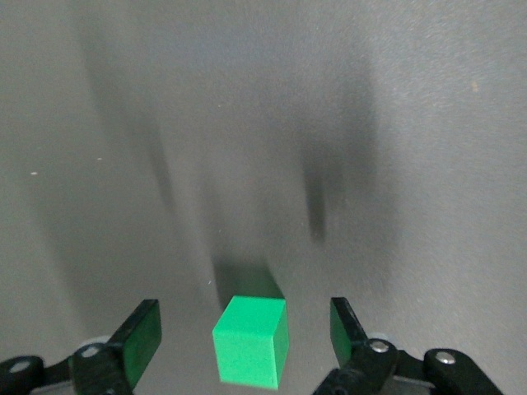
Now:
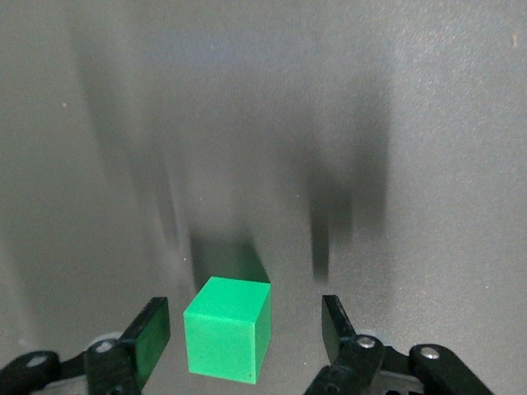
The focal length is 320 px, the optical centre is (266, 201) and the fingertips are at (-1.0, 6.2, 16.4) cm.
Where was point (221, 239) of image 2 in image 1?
[239, 264]
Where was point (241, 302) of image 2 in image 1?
[260, 318]
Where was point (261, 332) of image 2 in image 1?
[279, 344]
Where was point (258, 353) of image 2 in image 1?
[278, 362]
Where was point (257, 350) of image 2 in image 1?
[277, 360]
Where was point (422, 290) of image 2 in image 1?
[422, 295]
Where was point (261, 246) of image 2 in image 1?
[274, 266]
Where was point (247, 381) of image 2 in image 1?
[271, 386]
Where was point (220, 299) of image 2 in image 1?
[242, 317]
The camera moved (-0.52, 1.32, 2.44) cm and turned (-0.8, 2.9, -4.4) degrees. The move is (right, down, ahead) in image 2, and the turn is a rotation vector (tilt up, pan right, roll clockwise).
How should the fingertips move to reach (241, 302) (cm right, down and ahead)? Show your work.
In image 1: (260, 318)
Lens distortion: small
With the camera's turn undone = (260, 318) rotated by (0.8, -2.9, 4.4) degrees = (235, 312)
Disparity in y = 312 - 302 = 10 px
Pixels from centre = 312 - 201 = 111 px
Depth = (focal length * move down - pixels from centre * move ahead) / disparity = (320 * 1.32 - 111 * 2.44) / 10 = (422.4 - 270.84) / 10 = 151.56 / 10 = 15.2 cm
Right of the camera = (x - centre x) * depth / focal length = (241 - 266) * 15.2 / 320 = -1.2 cm
Down from the camera = (y - centre y) * depth / focal length = (302 - 201) * 15.2 / 320 = 4.8 cm
From the fingertips = (right, down, depth) - fingertips = (-1.2, 4.8, 15.2) - (-1.0, 6.2, 16.4) = (-0.2, -1.4, -1.2) cm
Would the fingertips close on that exact spot? maybe
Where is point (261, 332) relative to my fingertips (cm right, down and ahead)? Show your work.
In image 1: (279, 344)
Lens distortion: small
With the camera's turn undone = (279, 344) rotated by (0.8, -2.9, 4.4) degrees = (252, 339)
Disparity in x = 252 - 261 = -9 px, too small to triangulate
Estimated depth ~ 15.5 cm
Right of the camera = (x - centre x) * depth / focal length = (261 - 266) * 15.5 / 320 = -0.2 cm
Down from the camera = (y - centre y) * depth / focal length = (332 - 201) * 15.5 / 320 = 6.3 cm
From the fingertips = (right, down, depth) - fingertips = (-0.2, 6.3, 15.5) - (-1.0, 6.2, 16.4) = (0.8, 0.1, -0.9) cm
Would the fingertips close on that exact spot? yes
